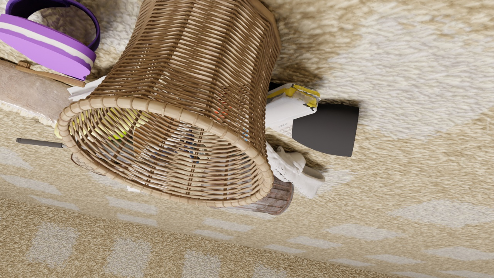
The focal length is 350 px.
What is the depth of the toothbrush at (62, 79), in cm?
60.5
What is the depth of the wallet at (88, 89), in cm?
62.2
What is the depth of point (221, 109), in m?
0.59
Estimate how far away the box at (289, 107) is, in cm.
58.8
